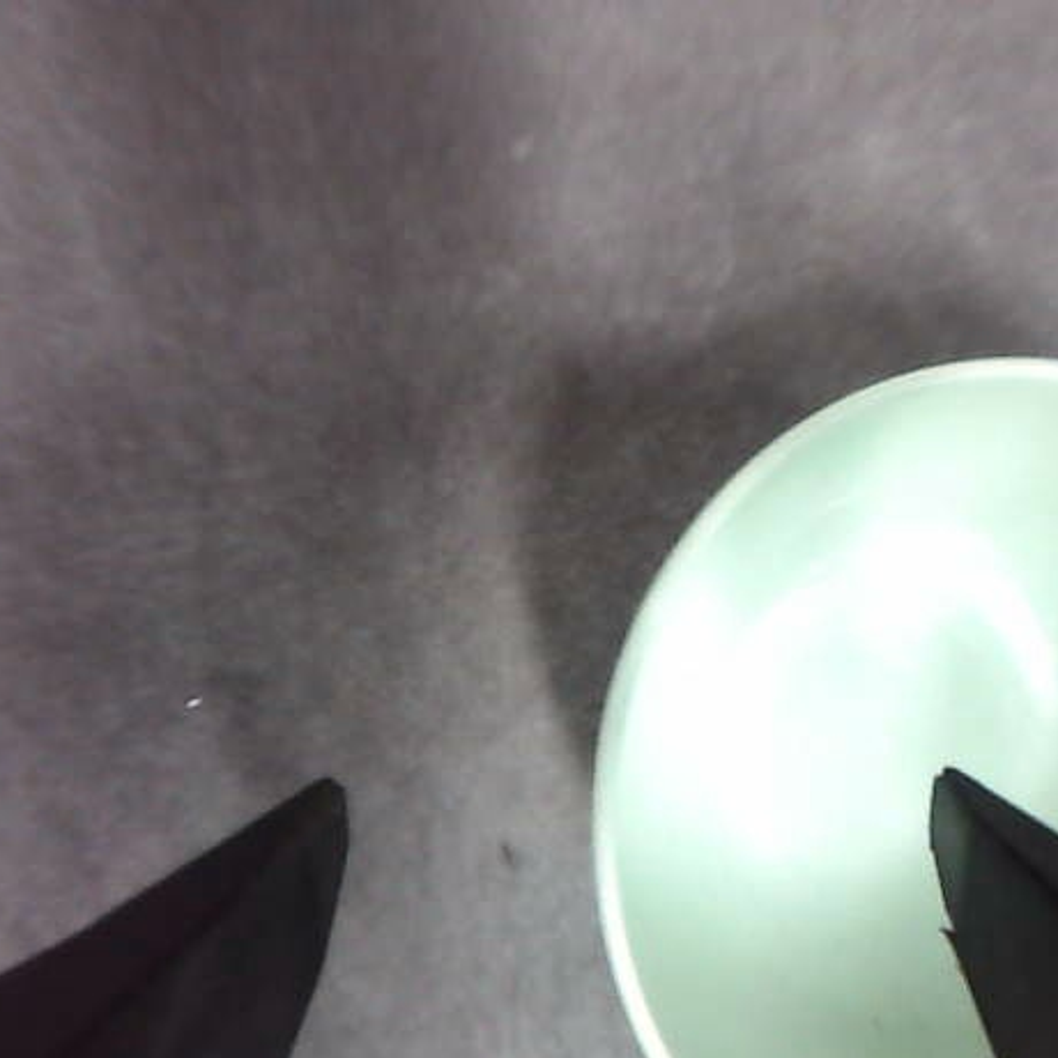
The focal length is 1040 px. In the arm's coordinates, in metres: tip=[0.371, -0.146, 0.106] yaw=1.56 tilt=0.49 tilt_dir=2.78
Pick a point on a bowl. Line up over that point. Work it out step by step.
Bowl: at (971, 739)
Spot straight below the gripper: (615, 778)
Error right in the picture ≈ 0.079 m
Error up in the picture ≈ 0.001 m
Picture right, in the arm's axes = (cos(yaw), sin(yaw)) = (cos(1.56), sin(1.56)) = (0.011, 1.000)
Picture up, in the arm's axes = (-sin(yaw), cos(yaw)) = (-1.000, 0.011)
Move = error right × picture right + error up × picture up = 0.079 × (0.011, 1.000) + 0.001 × (-1.000, 0.011) = (0.000, 0.079) m
Goal = tip + move = (0.371, -0.146) + (0.000, 0.079) = (0.371, -0.067) m
Distance to move = √(0.000² + 0.079²) = 0.079 m
Lined up before moving (within 0.02 m)? 0.079 ≥ 0.02, so no
